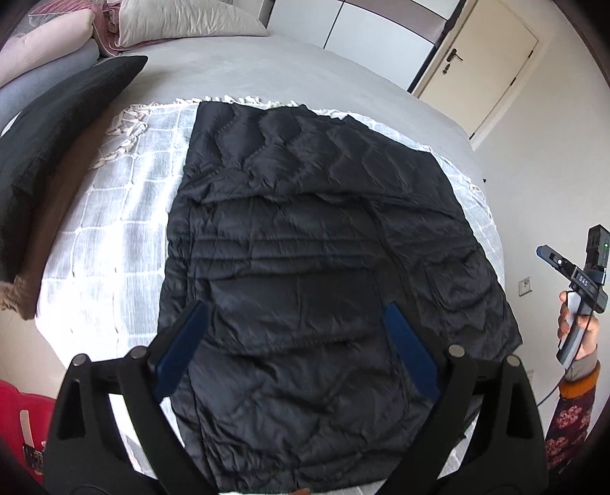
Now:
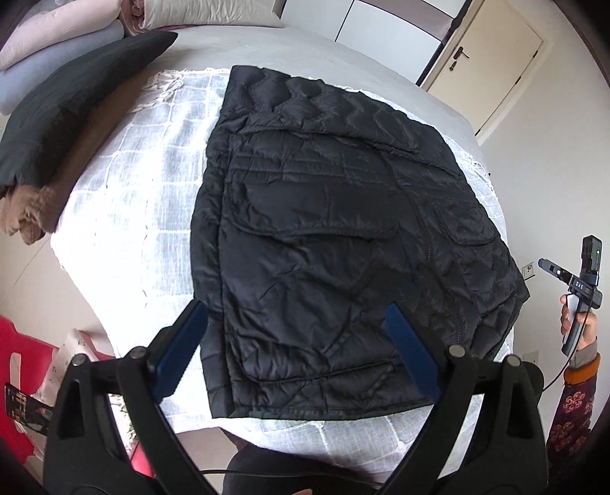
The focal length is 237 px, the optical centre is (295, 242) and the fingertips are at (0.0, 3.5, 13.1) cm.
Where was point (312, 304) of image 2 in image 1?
[280, 419]
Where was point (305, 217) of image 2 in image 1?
[273, 331]
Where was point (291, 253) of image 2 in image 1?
[259, 372]
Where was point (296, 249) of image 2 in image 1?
[264, 367]
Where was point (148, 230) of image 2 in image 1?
[118, 333]
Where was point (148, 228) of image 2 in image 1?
[118, 332]
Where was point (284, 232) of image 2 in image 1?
[251, 348]
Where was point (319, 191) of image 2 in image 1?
[290, 291]
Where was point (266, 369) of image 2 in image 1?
[242, 466]
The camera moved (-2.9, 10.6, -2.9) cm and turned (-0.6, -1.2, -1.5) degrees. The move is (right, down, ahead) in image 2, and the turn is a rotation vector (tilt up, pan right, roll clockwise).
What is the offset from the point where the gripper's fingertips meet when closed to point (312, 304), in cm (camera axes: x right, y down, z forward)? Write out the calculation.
Match in image 1: (280, 419)
Lens distortion: too large to triangulate
Depth ≈ 20.5 cm
Right of the camera = (x − centre x) × depth ÷ focal length = (312 − 295) × 20.5 ÷ 237 = 1.5 cm
Down from the camera = (y − centre y) × depth ÷ focal length = (304 − 242) × 20.5 ÷ 237 = 5.4 cm
Offset = (right, down, depth) − fingertips = (1.5, 5.4, 20.5) − (0.0, 3.5, 13.1) = (1.5, 1.9, 7.4) cm
Between the fingers? no
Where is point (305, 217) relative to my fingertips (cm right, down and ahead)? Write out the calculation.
Match in image 1: (273, 331)
Lens distortion: small
Corrected for the turn = (273, 331) rotated by (0.6, 1.2, 1.5) degrees = (276, 327)
Parallax in y = 327 − 217 = 110 px
Pixels from centre = 327 − 242 = 85 px
Depth = (focal length × move down − pixels from centre × move ahead) ÷ parallax = (237 × 10.6 − 85 × (-2.9)) ÷ 110 = (2512.2 − (-246.5)) ÷ 110 = 2758.7 ÷ 110 = 25.1 cm
Right of the camera = (x − centre x) × depth ÷ focal length = (305 − 295) × 25.1 ÷ 237 = 1.1 cm
Down from the camera = (y − centre y) × depth ÷ focal length = (217 − 242) × 25.1 ÷ 237 = -2.6 cm
Offset = (right, down, depth) − fingertips = (1.1, -2.6, 25.1) − (0.0, 3.5, 13.1) = (1.1, -6.1, 12.0) cm
Between the fingers? no
